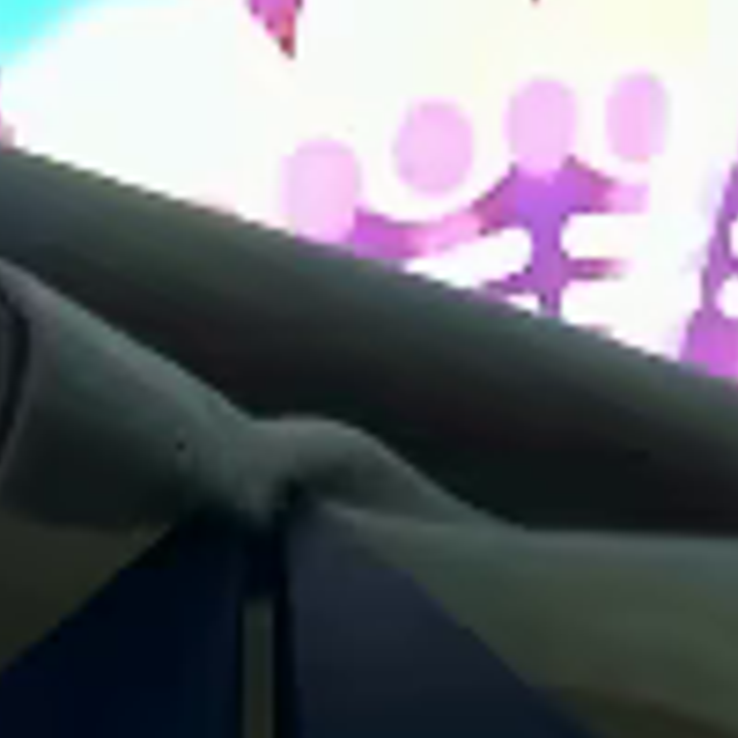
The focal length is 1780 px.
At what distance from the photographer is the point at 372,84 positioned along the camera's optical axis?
0.309 meters

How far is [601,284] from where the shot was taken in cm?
34.4

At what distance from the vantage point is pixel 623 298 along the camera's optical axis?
348mm

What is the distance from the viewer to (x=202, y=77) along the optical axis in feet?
0.941

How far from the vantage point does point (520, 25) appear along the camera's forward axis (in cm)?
32.4

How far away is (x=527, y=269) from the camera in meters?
0.333

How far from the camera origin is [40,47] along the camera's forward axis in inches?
10.62

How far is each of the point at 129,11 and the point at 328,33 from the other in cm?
3.9

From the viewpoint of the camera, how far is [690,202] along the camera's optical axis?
13.95 inches

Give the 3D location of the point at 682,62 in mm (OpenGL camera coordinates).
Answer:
(61, 60, -347)

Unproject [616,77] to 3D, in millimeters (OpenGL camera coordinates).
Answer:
(47, 56, -339)

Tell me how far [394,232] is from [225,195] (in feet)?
0.121

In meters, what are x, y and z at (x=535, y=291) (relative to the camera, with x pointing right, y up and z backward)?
(0.031, 0.015, -0.336)

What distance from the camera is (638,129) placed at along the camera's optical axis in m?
0.344
